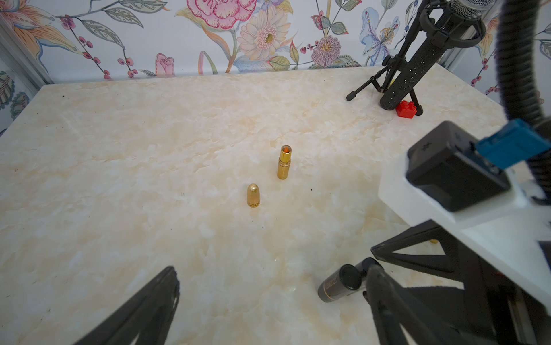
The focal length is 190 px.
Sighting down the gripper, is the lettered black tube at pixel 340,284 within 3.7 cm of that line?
no
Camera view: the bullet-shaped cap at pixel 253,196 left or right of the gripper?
left
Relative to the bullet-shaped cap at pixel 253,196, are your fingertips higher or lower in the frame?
lower
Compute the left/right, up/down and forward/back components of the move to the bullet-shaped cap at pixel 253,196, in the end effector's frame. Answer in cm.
2.7 cm left / 6.7 cm down / 16.2 cm forward
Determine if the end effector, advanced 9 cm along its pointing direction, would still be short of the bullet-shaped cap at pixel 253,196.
yes
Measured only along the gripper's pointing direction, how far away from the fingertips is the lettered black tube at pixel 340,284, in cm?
about 4.3 cm
